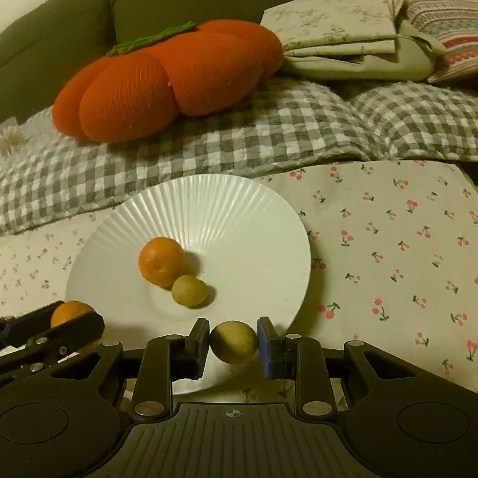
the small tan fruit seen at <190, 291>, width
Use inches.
1.2 inches
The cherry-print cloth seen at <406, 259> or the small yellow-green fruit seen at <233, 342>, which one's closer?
the small yellow-green fruit
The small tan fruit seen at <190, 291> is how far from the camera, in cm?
22.6 centimeters
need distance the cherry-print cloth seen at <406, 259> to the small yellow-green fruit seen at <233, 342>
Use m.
0.192 meters
